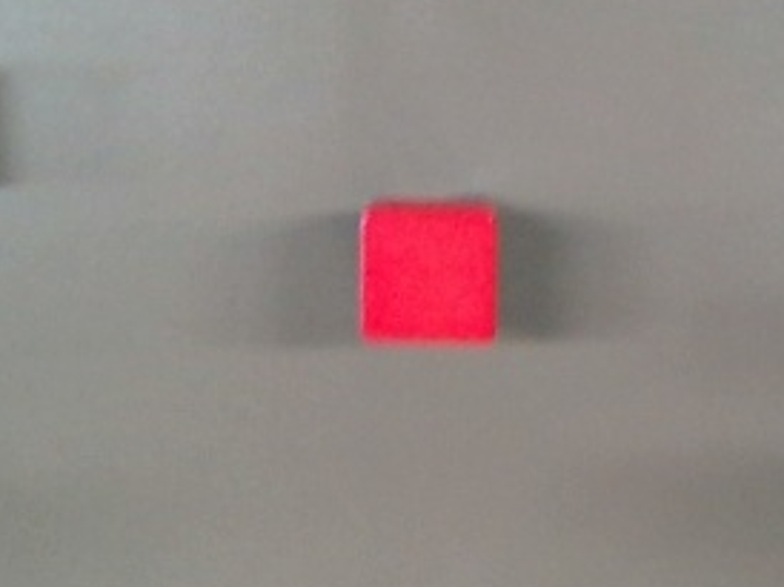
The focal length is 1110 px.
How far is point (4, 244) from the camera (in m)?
0.502
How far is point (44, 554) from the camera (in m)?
0.525
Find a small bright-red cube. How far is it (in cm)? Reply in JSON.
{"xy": [424, 253], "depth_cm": 44.2}
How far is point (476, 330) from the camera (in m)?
0.447
